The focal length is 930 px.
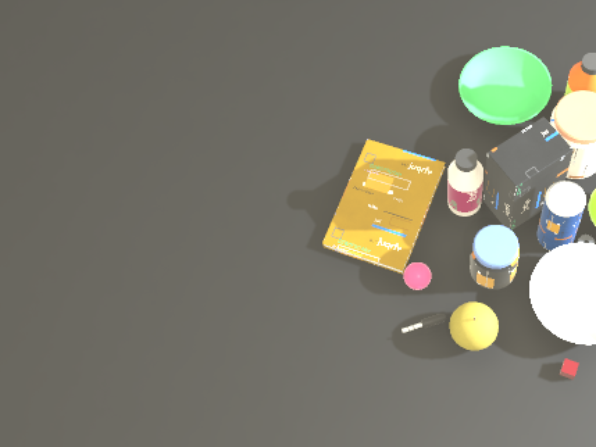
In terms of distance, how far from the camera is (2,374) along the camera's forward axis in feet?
4.578

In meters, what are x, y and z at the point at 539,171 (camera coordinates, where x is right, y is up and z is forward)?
(0.320, 0.069, 1.231)

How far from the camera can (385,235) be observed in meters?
1.379

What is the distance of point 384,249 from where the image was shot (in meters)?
1.371

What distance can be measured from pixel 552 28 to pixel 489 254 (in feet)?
1.495

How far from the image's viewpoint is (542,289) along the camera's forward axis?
1311 mm

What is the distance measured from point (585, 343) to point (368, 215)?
1.179 feet

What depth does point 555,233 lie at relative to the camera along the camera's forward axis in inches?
50.67

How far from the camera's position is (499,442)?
1255mm

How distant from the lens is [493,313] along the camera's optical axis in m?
1.281

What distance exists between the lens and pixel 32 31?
1643 mm

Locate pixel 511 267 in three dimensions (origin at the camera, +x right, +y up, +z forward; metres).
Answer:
(0.291, -0.059, 1.269)

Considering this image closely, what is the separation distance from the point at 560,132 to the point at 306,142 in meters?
0.397
